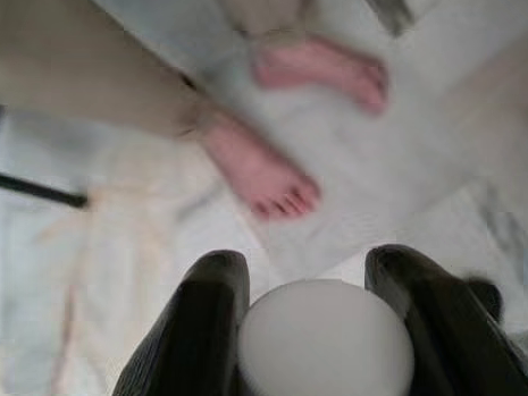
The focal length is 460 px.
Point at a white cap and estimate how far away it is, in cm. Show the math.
Position in the image: (326, 350)
Edges: (241, 376), (411, 376)
Size in the image = 411 − 241 = 170 px
Real size ≈ 2.6 cm
Depth = focal length × real size ÷ size in the image = 460 × 2.6 ÷ 170 = 7.0 cm
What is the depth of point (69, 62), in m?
0.407
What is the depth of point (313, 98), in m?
0.699
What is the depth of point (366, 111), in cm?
68.0
